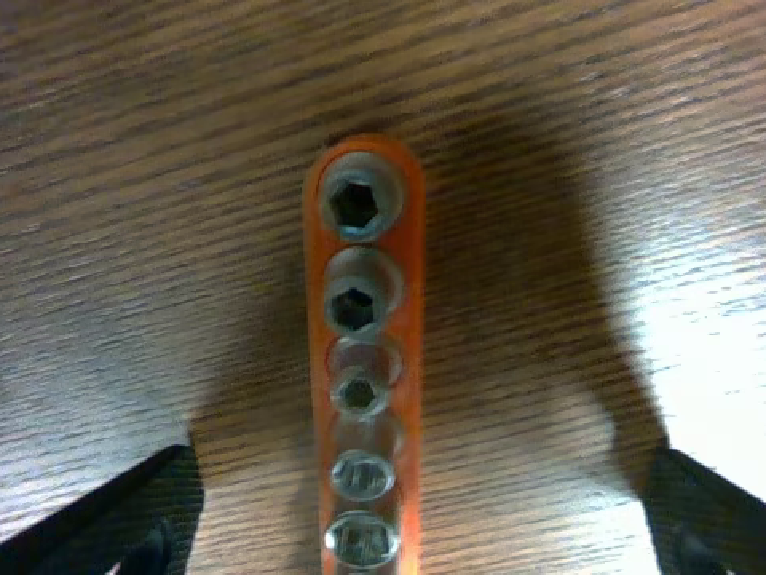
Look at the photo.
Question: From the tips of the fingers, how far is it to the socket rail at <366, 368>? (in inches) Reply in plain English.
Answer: The straight-line distance between the gripper tips and the socket rail at <366, 368> is 1.4 inches.

